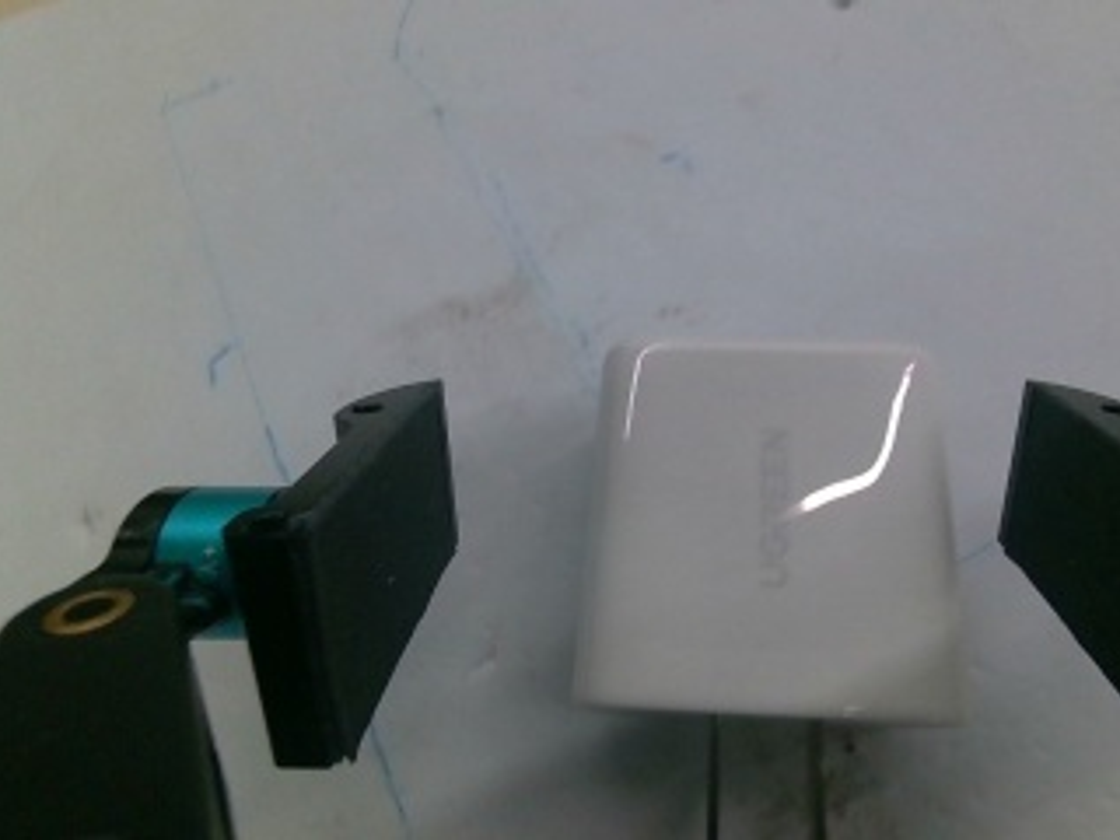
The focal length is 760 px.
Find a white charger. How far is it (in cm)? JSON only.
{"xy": [771, 603], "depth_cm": 8.8}
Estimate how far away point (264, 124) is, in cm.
16.0
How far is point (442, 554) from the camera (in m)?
0.11
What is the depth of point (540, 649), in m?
0.12
